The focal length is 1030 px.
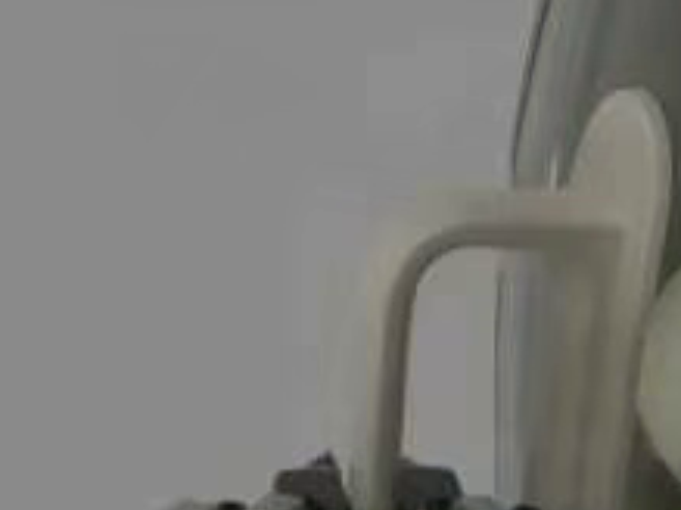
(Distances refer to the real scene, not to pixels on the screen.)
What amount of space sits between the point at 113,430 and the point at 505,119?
25.3 centimetres

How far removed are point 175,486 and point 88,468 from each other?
4.6 cm

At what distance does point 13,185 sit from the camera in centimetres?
48.5

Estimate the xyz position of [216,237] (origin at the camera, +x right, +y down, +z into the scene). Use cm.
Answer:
(-6.2, -0.9, 50.6)

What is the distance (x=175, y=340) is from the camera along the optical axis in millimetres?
516

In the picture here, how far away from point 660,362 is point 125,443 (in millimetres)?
332

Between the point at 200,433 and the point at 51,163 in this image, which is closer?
the point at 51,163

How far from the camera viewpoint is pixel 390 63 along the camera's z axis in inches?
19.65

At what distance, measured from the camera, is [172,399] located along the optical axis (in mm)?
523

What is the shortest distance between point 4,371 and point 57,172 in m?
0.104

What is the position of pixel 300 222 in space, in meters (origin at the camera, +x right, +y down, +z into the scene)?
(-0.021, -0.016, 0.511)

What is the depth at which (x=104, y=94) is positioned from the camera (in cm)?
48.3

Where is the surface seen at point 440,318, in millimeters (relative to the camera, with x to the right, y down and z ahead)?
(51, 33, 532)

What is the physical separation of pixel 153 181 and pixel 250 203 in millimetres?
48

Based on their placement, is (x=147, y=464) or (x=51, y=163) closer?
(x=51, y=163)

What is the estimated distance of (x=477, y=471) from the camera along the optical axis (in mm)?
552

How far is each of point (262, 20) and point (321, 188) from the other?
8.6 centimetres

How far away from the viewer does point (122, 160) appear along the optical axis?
49.1cm

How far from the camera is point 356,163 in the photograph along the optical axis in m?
0.508

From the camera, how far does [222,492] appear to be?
54.0cm
